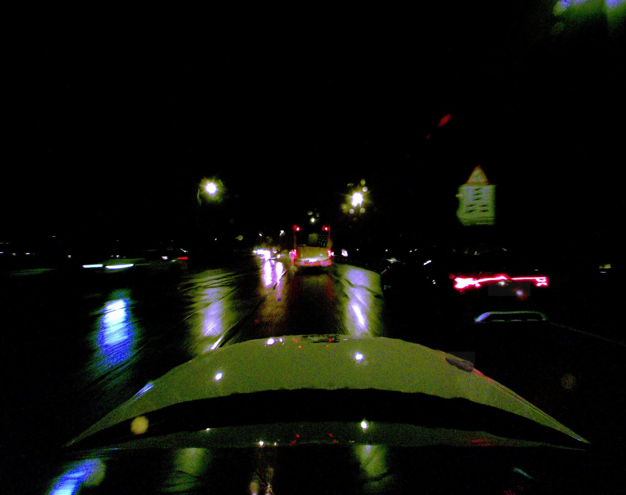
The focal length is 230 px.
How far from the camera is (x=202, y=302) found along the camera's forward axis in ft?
22.3

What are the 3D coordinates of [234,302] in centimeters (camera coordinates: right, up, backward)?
(-239, -161, -676)

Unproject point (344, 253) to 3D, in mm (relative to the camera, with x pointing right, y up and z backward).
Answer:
(2984, -766, -25512)

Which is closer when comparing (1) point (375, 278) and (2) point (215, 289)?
(2) point (215, 289)

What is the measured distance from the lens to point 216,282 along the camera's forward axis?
1070 centimetres

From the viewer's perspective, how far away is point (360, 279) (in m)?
11.4

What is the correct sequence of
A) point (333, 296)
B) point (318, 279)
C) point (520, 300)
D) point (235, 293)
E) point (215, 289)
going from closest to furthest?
point (520, 300) < point (333, 296) < point (235, 293) < point (215, 289) < point (318, 279)

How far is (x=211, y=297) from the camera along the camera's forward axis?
7556 mm

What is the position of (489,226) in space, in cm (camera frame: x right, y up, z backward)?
(805, 93, -1096)

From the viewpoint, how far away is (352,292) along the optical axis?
8103 mm

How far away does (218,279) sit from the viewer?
1181 centimetres

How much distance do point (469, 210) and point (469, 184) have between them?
40.1 inches

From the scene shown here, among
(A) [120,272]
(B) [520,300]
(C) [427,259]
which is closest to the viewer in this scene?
(B) [520,300]

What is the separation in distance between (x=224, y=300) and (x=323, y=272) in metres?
8.80

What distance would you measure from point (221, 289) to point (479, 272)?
27.1 ft

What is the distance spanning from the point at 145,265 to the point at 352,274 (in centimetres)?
1089

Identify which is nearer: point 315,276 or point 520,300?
point 520,300

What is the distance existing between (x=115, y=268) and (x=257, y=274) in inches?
266

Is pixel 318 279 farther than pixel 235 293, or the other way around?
pixel 318 279

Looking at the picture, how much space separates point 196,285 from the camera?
9.86 meters

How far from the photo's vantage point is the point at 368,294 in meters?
7.62

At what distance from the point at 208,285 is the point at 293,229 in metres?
6.58

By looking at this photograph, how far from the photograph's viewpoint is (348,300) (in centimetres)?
683
